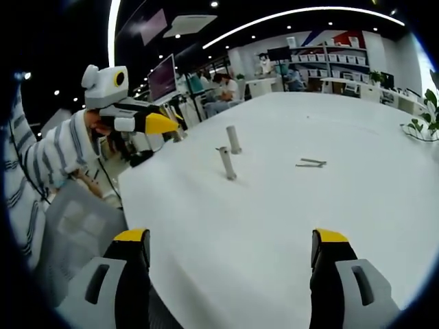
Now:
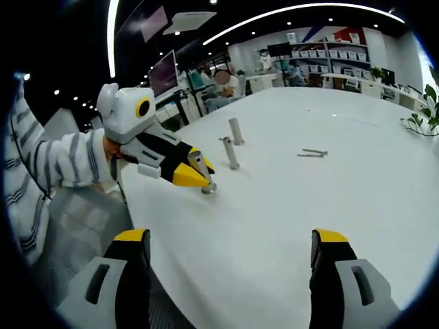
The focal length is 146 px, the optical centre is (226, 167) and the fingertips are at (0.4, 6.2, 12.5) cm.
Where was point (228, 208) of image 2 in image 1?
[225, 215]
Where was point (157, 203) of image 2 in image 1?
[154, 208]
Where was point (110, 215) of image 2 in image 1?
[107, 220]
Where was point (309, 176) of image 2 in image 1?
[307, 186]
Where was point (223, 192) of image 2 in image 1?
[220, 200]
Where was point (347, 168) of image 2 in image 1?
[346, 178]
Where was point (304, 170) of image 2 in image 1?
[302, 180]
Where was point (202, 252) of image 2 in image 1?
[199, 257]
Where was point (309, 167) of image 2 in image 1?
[308, 176]
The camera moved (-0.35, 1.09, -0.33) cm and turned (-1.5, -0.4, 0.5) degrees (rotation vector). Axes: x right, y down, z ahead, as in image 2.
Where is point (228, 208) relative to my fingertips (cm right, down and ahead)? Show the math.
Match in image 1: (225, 215)
Lens distortion: small
Without the rotation = (225, 215) rotated by (1.5, 0.4, -0.5) degrees = (226, 211)
Shift in y = 211 - 208 = 3 px, too small to triangulate
Depth ≈ 20.1 cm
Right of the camera ≈ 0.3 cm
Down from the camera ≈ 5.8 cm
Offset = (right, down, depth) - fingertips = (0.3, 5.8, 20.1) - (0.4, 6.2, 12.5) = (-0.1, -0.4, 7.6) cm
Would the fingertips close on that exact spot? no
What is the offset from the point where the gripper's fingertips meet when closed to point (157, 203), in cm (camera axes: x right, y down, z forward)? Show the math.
Match in image 1: (154, 208)
Lens distortion: too large to triangulate
Depth ≈ 25.1 cm
Right of the camera ≈ -13.2 cm
Down from the camera ≈ 7.0 cm
Offset = (right, down, depth) - fingertips = (-13.2, 7.0, 25.1) - (0.4, 6.2, 12.5) = (-13.6, 0.8, 12.6) cm
Would the fingertips close on that exact spot? no
